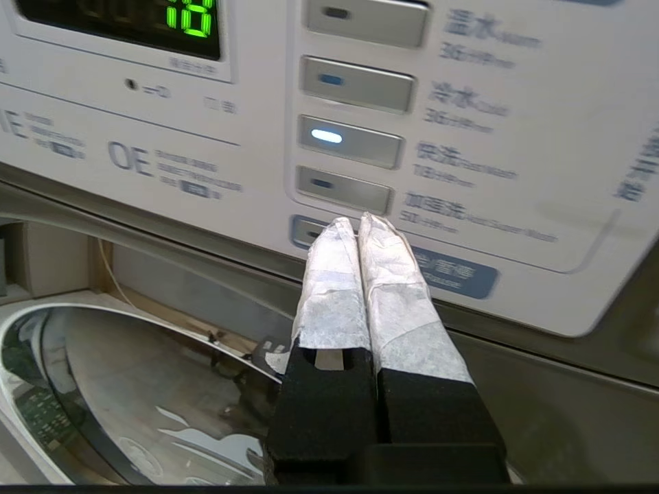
From the camera, how far is the control panel located at (x=537, y=88)? I need it in cm. roughly 9.9 cm
Find the distance between the surface at (x=272, y=149) and the control panel located at (x=537, y=88). I need it in cm. roughly 7.1 cm
Work out how far the surface at (x=272, y=149) is from the camera's viewpoint. I need it in cm. roughly 13.1 cm
From this vantage point, how far off is the surface at (x=438, y=400)? I need it in cm. roughly 7.7 cm
depth from camera for the surface at (x=259, y=123)
I need it in cm. roughly 12.7 cm
